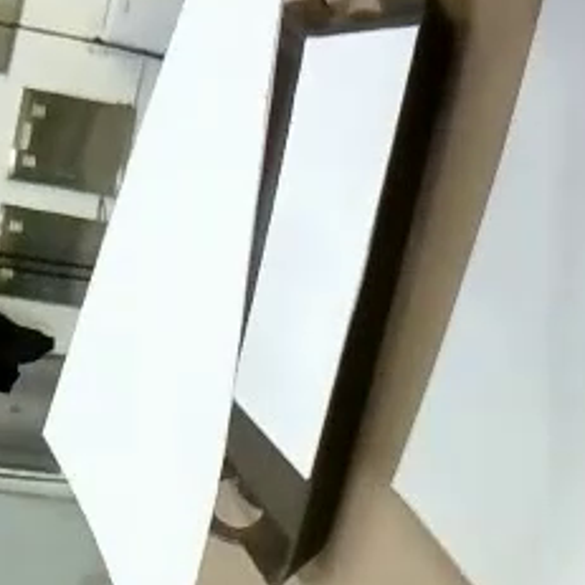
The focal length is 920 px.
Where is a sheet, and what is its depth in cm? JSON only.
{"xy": [355, 74], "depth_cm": 59.4}
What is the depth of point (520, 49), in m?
0.416
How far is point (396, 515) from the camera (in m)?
0.487
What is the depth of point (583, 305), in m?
0.358
